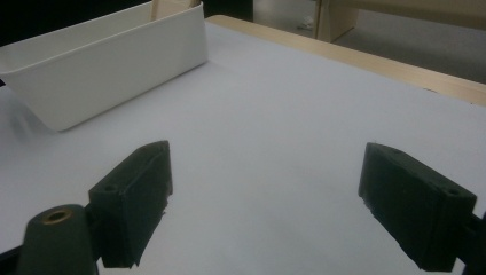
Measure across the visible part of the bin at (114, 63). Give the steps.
Physical size ≈ 25.5 cm
Edges: (15, 93), (204, 35)
Size in the image = √((204 - 15)² + (93 - 35)²) = 198 px
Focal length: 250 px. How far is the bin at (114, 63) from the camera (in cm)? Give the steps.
Depth = focal length × physical size / size in the image = 250 × 25.5 / 198 = 32.2 cm
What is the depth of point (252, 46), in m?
0.468
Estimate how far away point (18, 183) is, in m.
0.274
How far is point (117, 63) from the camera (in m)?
0.331
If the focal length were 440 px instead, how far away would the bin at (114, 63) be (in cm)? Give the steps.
Depth = focal length × physical size / size in the image = 440 × 25.5 / 198 = 56.7 cm
